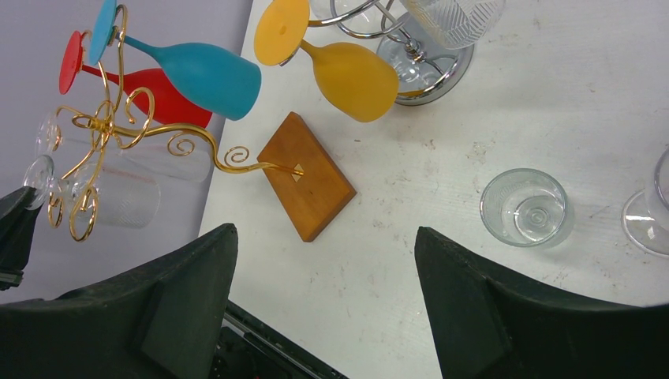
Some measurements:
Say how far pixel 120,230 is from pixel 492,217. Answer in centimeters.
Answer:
69.6 centimeters
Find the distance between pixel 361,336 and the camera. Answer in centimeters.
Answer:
49.0 centimeters
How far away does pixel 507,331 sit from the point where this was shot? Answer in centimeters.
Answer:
7.3 centimeters
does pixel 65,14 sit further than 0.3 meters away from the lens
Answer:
yes
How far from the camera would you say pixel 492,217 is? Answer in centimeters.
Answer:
30.6 centimeters
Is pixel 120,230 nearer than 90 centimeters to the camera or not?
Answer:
yes
